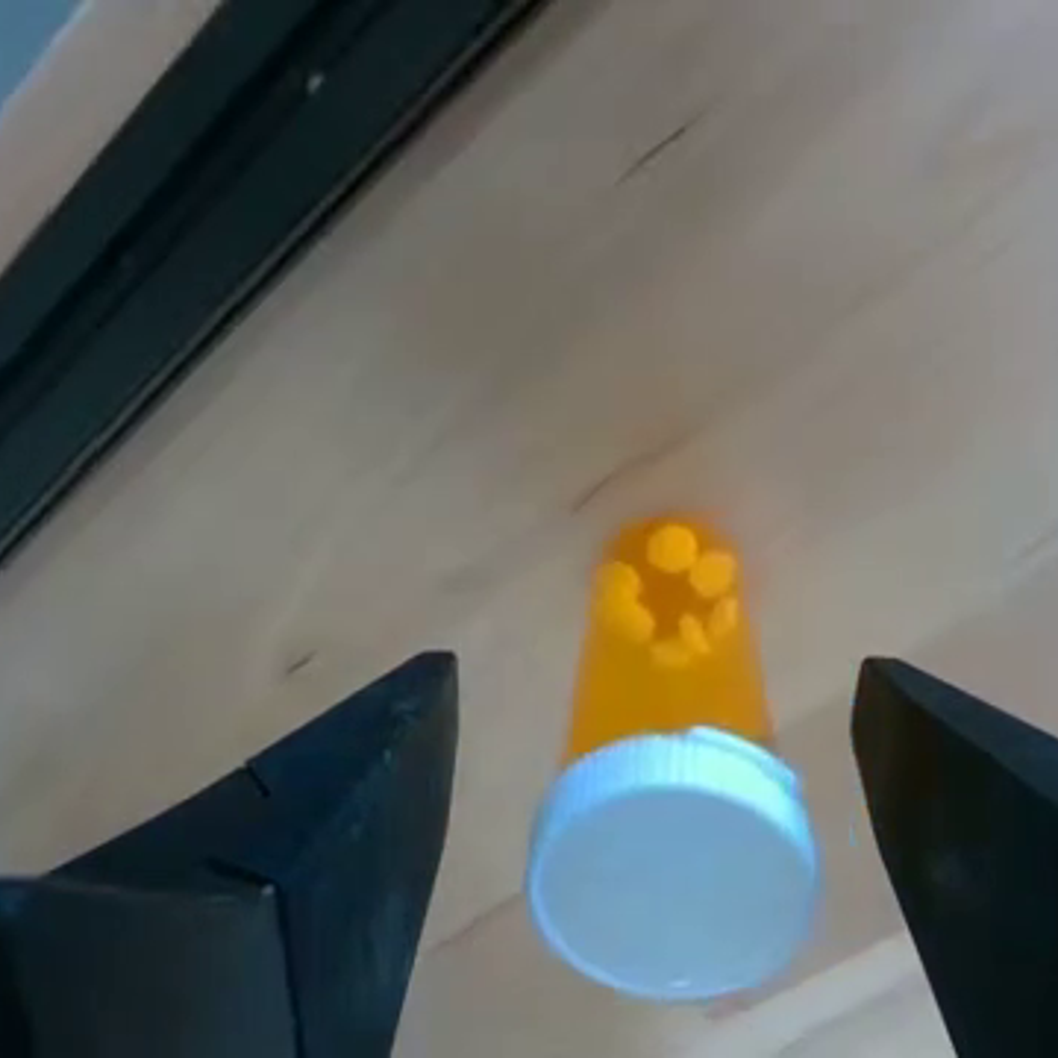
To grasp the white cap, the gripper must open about 3 centimetres.
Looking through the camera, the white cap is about 9 centimetres away.
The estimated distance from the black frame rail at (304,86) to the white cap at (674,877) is 10 centimetres.
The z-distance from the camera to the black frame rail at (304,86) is 12 centimetres.
